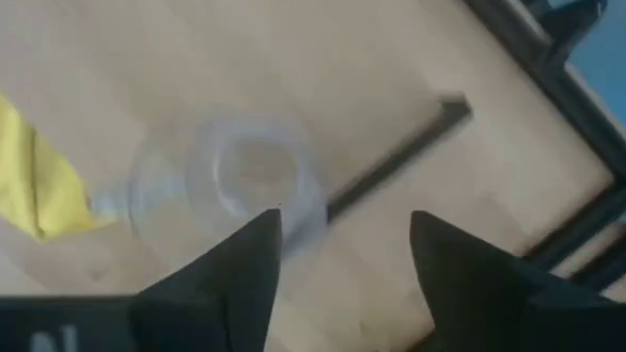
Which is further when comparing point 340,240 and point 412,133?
point 340,240

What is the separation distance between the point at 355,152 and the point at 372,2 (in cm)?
8.4

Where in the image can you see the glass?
(230, 186)

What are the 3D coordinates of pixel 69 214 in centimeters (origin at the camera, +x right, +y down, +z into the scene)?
(-25.3, 4.1, 35.9)

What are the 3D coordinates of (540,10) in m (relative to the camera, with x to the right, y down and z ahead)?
(0.214, -0.156, 0.320)

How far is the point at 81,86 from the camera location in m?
0.204

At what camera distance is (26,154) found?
33.3 centimetres

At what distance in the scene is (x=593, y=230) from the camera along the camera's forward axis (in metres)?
0.350

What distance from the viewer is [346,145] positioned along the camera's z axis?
20.4cm

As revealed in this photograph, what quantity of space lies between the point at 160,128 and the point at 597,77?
0.391 metres

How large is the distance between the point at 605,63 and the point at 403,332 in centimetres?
35.2

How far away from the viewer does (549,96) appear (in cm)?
32.7

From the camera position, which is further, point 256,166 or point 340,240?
point 340,240

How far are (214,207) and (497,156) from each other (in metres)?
0.281

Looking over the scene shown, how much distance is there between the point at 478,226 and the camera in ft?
1.186

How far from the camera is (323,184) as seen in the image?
208mm

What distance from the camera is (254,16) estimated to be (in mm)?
192

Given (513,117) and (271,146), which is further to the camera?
(513,117)
